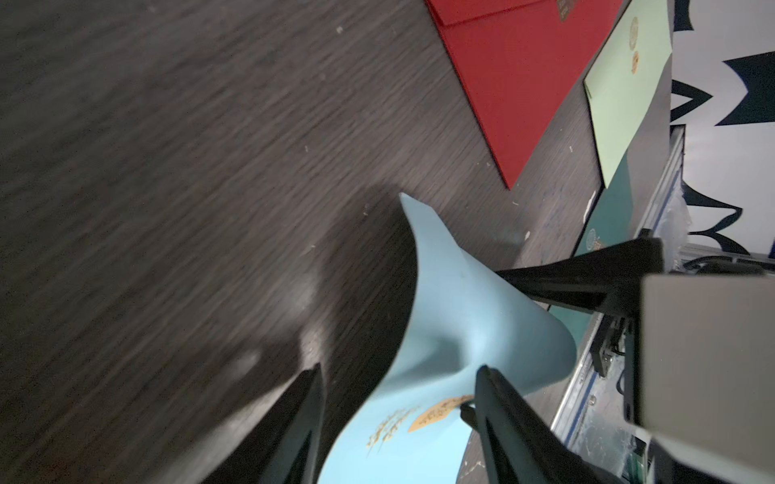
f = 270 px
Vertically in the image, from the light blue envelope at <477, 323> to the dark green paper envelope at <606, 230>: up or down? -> up
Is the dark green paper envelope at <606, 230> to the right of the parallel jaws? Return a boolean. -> true
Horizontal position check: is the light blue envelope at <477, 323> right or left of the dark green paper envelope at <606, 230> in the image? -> left
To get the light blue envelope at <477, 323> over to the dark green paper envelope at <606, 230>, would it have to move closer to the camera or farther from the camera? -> farther
